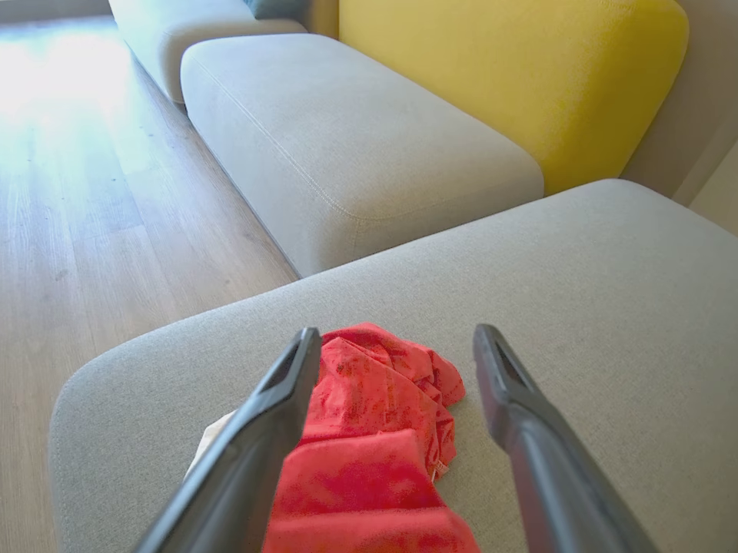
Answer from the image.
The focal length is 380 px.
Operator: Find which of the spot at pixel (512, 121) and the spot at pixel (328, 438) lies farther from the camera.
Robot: The spot at pixel (512, 121)
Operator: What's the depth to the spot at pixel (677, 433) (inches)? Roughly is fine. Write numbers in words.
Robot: Fourteen inches
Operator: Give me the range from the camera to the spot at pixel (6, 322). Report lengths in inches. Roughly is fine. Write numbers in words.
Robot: Thirty-four inches
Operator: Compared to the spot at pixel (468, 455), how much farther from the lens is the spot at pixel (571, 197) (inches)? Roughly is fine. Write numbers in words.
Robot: Fourteen inches
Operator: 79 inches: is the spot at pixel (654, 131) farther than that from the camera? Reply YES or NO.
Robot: NO
